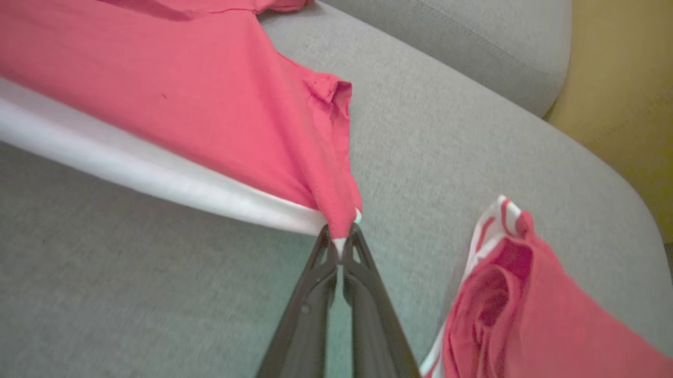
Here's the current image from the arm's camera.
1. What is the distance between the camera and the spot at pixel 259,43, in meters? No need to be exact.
Approximately 0.16 meters.
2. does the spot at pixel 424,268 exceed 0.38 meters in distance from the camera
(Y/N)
N
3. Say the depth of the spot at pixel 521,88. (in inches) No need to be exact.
It's roughly 16 inches from the lens.
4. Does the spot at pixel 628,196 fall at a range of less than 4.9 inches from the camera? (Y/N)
N
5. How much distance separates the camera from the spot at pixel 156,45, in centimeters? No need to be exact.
Maybe 15 centimeters.
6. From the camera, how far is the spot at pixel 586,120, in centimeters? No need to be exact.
37 centimeters, roughly.
